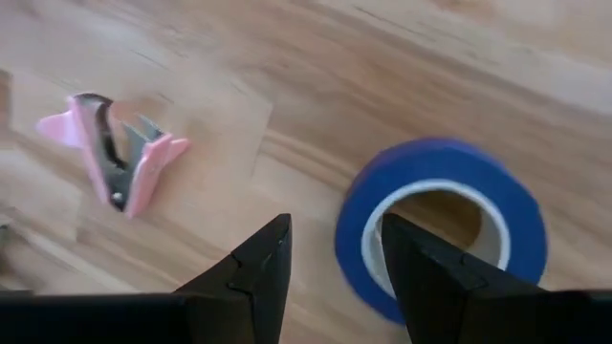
- To crop the pink stapler remover at (117, 161) out of the photo while keeping the blue tape roll at (440, 222), which edge should you trim from: bottom or top? Return JSON.
- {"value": "top"}
- Putting the pink stapler remover at (117, 161) and the blue tape roll at (440, 222) in a lunchbox without changing their sideways order in the image, on which side does the pink stapler remover at (117, 161) end up: left or right? Return JSON.
- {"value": "left"}
- Which object has less sideways clearance from the picture's left border, the blue tape roll at (440, 222) or the pink stapler remover at (117, 161)? Return JSON.
- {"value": "the pink stapler remover"}
